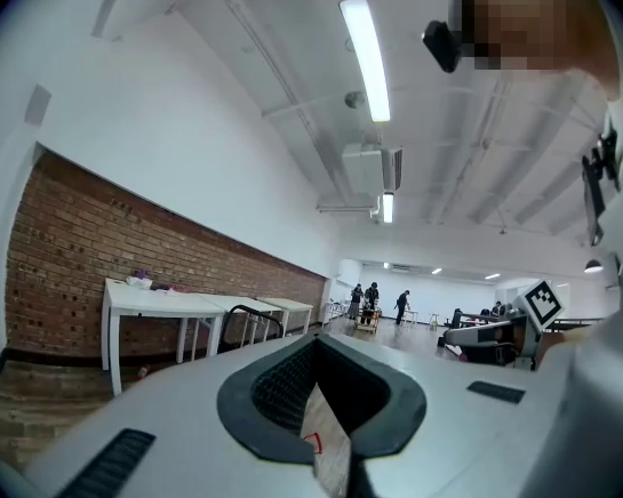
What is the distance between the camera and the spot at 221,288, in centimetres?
182.5 cm
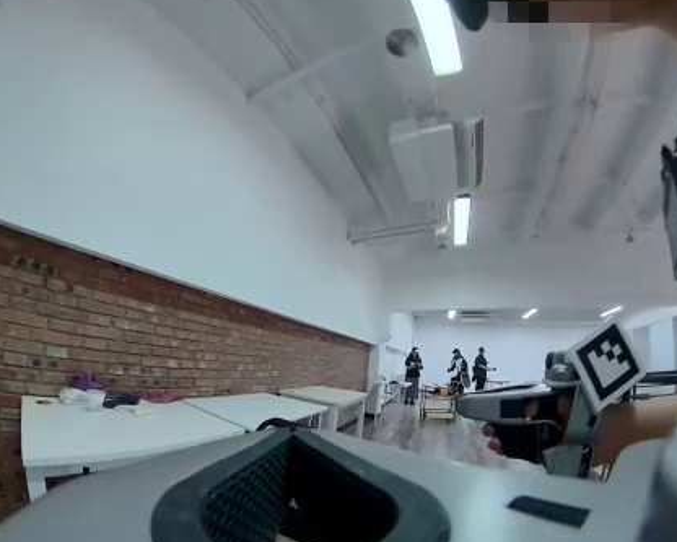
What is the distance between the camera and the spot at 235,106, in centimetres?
161.3 cm
